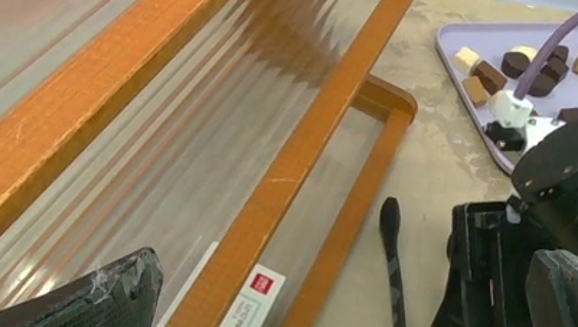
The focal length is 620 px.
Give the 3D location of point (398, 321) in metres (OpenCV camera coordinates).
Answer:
(0.085, 0.122, 0.470)

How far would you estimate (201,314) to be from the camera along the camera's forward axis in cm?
29.1

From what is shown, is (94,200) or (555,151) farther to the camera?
(94,200)

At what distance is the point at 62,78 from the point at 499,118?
0.29 meters

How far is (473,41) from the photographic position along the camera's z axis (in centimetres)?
69.5

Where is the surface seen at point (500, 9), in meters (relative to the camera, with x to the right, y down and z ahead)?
(0.271, -0.197, 0.756)

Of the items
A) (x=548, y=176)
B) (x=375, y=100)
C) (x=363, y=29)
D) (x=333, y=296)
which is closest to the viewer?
(x=548, y=176)

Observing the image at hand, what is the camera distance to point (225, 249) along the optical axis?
1.025 feet

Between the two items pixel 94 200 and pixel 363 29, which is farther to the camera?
pixel 94 200

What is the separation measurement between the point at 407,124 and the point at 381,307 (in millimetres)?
177

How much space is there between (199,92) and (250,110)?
46 millimetres

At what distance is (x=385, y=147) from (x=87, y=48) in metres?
0.38

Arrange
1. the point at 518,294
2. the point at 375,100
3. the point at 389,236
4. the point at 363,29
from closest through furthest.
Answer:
the point at 518,294 → the point at 363,29 → the point at 389,236 → the point at 375,100

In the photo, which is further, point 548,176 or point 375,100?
point 375,100

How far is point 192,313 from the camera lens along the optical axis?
29.1 cm

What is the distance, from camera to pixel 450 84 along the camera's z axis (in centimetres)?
64.7

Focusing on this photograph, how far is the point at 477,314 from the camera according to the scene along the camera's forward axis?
376 mm

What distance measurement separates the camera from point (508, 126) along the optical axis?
0.38 m

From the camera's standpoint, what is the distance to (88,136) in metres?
0.18

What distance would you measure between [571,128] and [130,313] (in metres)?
0.23

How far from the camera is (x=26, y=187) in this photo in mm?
162

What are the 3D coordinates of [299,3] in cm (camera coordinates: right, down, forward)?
(1.1, -13.9, 54.2)

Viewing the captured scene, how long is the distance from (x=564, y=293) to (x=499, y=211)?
0.27 meters
